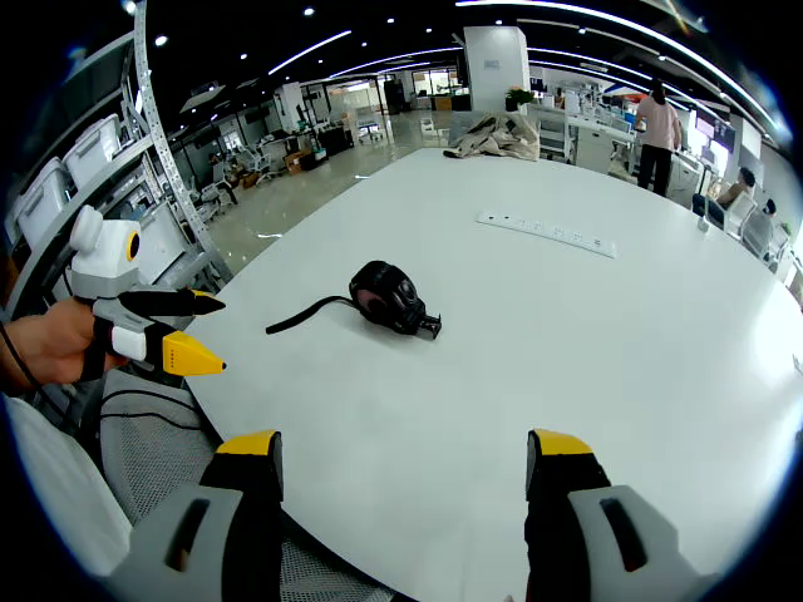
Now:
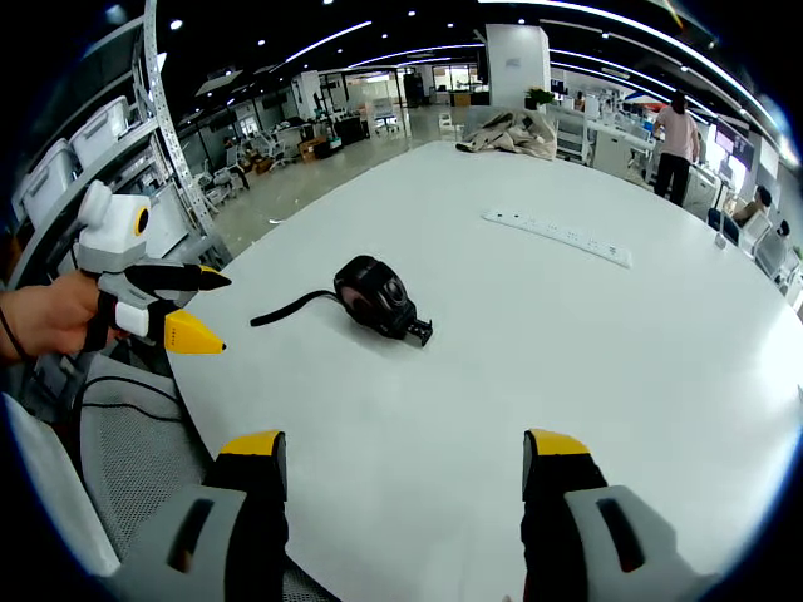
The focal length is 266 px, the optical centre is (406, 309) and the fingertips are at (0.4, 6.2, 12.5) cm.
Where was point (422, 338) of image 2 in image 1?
[433, 331]
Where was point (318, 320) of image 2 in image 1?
[333, 323]
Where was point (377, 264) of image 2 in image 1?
[389, 267]
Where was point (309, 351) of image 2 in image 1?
[323, 353]
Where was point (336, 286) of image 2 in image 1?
[352, 290]
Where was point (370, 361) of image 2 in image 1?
[383, 359]
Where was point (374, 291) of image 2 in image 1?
[390, 292]
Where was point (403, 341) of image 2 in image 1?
[415, 336]
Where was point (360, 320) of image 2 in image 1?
[375, 320]
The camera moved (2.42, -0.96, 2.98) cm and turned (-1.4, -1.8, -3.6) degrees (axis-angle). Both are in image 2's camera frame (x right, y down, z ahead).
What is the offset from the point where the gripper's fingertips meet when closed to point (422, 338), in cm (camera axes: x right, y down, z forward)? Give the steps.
In image 1: (433, 331)
Lens distortion: small
Corrected for the turn = (433, 331) rotated by (1.4, 1.8, 3.6) degrees = (440, 326)
Disparity in x = 440 − 422 = 18 px
Pixels from centre = 440 − 406 = 34 px
Depth = (focal length × move right − pixels from centre × move ahead) ÷ disparity = (266 × 2.42 − 34 × 2.98) ÷ 18 = (643.72 − 101.32) ÷ 18 = 542.4 ÷ 18 = 30.1 cm
Right of the camera = (x − centre x) × depth ÷ focal length = (422 − 406) × 30.1 ÷ 266 = 1.8 cm
Down from the camera = (y − centre y) × depth ÷ focal length = (338 − 309) × 30.1 ÷ 266 = 3.3 cm
Offset = (right, down, depth) − fingertips = (1.8, 3.3, 30.1) − (0.4, 6.2, 12.5) = (1.4, -2.9, 17.6) cm
Is that point where the fingertips would close? no
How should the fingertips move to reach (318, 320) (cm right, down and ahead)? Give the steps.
In image 1: (333, 323)
Lens distortion: too large to triangulate
Depth by eye ≈ 35.1 cm
Right of the camera ≈ -12.2 cm
Down from the camera ≈ 1.4 cm
Offset = (right, down, depth) − fingertips = (-12.2, 1.4, 35.1) − (0.4, 6.2, 12.5) = (-12.6, -4.8, 22.6) cm
Is that point where the fingertips would close? no
